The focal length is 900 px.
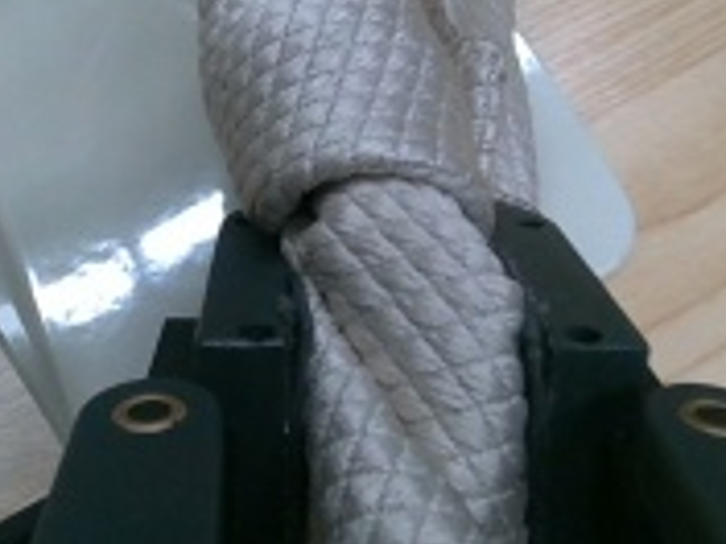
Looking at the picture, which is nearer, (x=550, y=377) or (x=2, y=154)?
(x=550, y=377)

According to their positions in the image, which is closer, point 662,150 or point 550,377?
point 550,377

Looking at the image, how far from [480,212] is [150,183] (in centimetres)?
5.5

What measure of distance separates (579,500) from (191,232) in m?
0.068

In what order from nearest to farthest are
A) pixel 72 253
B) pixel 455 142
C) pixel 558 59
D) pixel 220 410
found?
pixel 220 410, pixel 455 142, pixel 72 253, pixel 558 59

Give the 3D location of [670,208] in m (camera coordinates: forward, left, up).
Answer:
(0.136, -0.045, 0.010)

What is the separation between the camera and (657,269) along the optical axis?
13.2 centimetres

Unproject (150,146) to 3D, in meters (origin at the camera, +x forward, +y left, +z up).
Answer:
(0.129, 0.031, 0.019)

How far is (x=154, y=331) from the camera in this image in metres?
0.120

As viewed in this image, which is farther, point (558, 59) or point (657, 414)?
point (558, 59)

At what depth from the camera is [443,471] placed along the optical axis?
0.077 m

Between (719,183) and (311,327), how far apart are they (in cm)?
8.2

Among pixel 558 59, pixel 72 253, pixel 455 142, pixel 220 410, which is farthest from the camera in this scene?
pixel 558 59

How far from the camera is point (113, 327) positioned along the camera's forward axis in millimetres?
119

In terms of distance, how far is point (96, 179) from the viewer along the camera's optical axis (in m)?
0.126

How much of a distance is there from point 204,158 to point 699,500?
86 millimetres

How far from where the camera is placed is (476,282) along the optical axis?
84mm

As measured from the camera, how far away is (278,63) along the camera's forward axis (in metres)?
0.092

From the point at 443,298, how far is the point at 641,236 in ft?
0.203

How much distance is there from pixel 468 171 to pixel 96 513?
51mm

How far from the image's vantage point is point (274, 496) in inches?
3.08

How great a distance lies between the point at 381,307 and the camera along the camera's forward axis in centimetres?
8.3

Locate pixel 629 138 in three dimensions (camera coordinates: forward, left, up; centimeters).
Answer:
(14.0, -4.0, 2.1)
